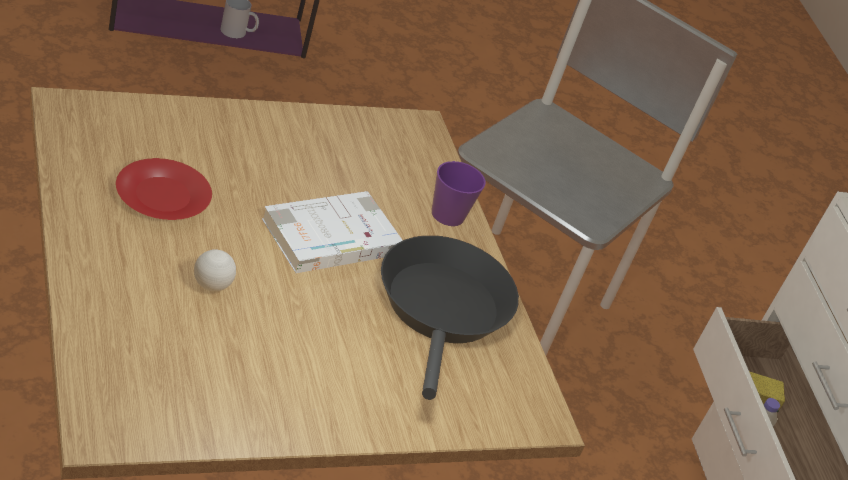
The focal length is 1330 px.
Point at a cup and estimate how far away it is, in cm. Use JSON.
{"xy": [455, 192], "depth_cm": 235.3}
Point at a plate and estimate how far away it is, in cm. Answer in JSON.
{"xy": [163, 189], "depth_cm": 228.1}
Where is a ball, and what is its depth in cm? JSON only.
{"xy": [214, 270], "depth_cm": 208.7}
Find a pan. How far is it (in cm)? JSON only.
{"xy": [447, 294], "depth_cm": 226.8}
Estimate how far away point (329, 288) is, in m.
2.208
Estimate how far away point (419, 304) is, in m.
2.230
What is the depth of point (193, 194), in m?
2.288
